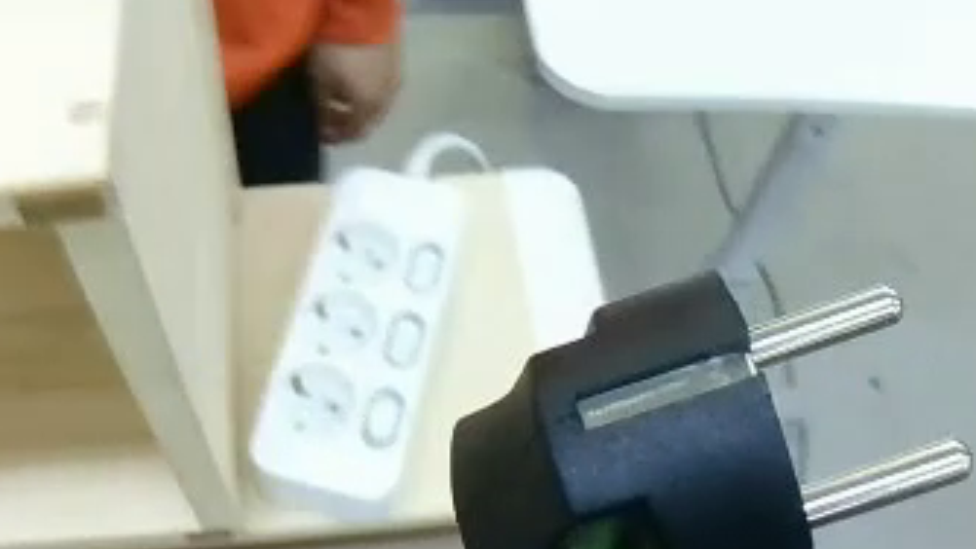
The white power strip is approximately 71 millimetres in width.
